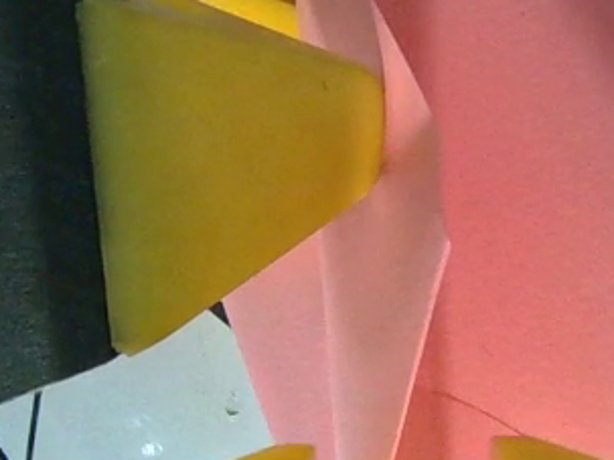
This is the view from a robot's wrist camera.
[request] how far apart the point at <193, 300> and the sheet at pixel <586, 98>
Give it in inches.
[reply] 2.4 in
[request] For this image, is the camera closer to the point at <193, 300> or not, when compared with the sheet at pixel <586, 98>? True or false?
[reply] true
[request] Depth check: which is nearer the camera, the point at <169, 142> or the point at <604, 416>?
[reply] the point at <169, 142>
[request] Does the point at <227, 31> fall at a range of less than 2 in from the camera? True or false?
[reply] false
